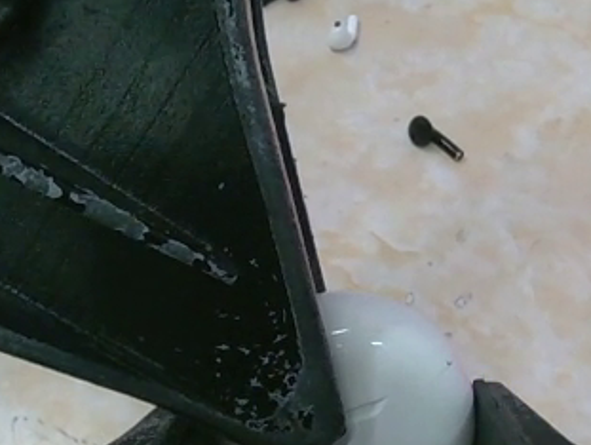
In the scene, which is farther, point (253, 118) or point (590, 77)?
point (590, 77)

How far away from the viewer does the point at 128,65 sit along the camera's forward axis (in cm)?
9.8

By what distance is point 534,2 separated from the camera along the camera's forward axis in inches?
18.83

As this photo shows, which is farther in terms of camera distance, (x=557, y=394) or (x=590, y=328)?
(x=590, y=328)

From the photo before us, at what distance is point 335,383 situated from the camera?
11.4cm

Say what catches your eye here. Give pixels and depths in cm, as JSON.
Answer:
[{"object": "black earbud", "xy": [432, 137], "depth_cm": 39.8}, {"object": "white round charging case", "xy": [384, 413], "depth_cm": 12.3}, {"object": "white earbud", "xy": [343, 31], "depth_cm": 44.8}]

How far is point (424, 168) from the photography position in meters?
0.39

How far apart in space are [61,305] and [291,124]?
31.2 cm

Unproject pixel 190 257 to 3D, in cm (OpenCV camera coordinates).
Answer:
(-1.4, 0.5, 10.5)

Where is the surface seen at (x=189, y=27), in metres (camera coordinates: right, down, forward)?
(-0.013, -0.024, 0.097)

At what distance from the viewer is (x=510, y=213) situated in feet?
1.23

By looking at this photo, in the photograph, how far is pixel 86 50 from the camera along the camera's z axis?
9.7 cm

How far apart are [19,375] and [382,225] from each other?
0.18m

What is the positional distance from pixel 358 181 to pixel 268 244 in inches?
11.16

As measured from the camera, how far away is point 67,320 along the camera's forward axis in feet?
0.35

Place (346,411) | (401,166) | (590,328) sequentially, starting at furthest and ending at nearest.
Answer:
(401,166), (590,328), (346,411)

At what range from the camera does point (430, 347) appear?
0.13 meters
